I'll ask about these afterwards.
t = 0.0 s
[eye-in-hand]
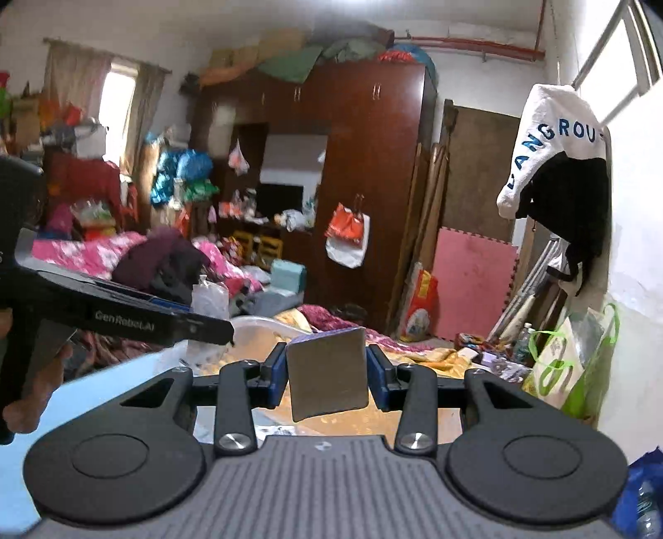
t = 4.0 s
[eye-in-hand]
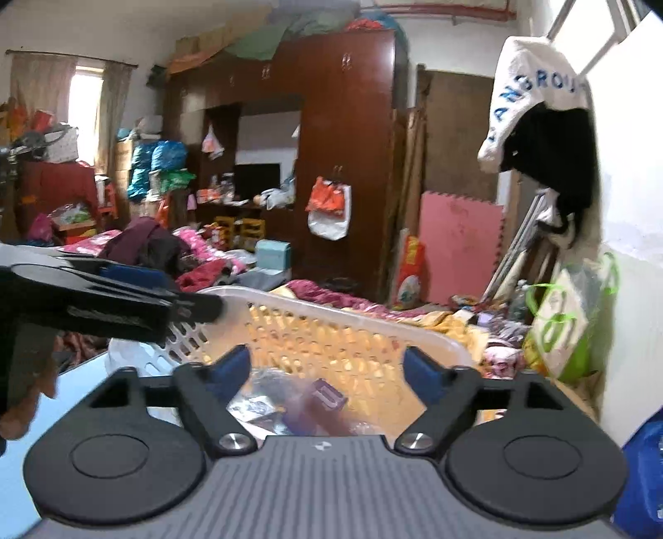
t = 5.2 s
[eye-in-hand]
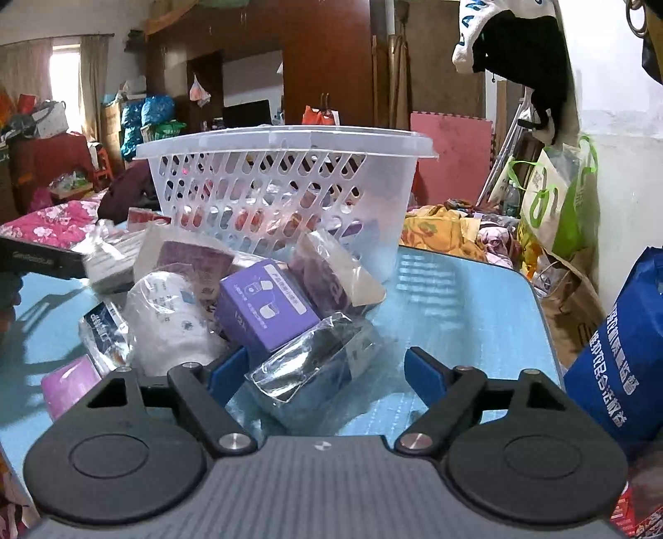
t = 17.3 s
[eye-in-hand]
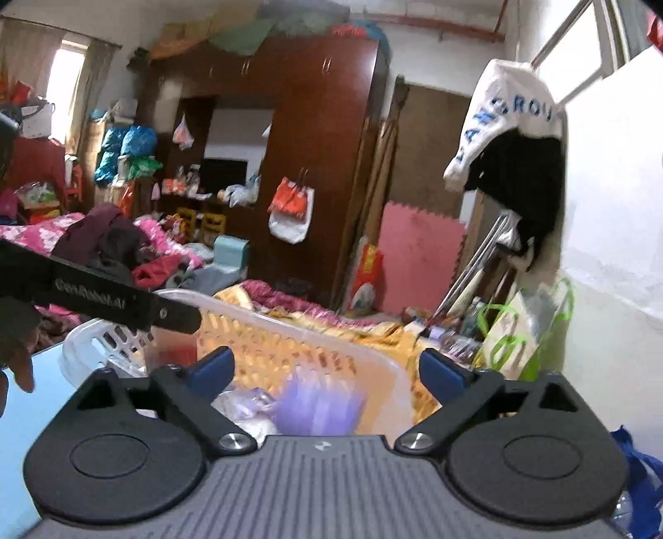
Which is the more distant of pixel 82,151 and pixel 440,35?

Pixel 82,151 lies farther out.

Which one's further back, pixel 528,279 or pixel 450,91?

Pixel 450,91 sits farther back.

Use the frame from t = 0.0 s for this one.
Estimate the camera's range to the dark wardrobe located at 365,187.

The camera is 2.37 m from the dark wardrobe located at 365,187.

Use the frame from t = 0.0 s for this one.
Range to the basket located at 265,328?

Roughly 0.39 m.

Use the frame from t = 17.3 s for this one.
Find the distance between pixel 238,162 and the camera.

Close to 2.75 m.

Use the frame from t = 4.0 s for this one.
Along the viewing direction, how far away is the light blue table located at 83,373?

Somewhere near 0.31 m.

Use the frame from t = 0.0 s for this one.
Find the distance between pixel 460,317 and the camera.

Looks like 2.52 m.

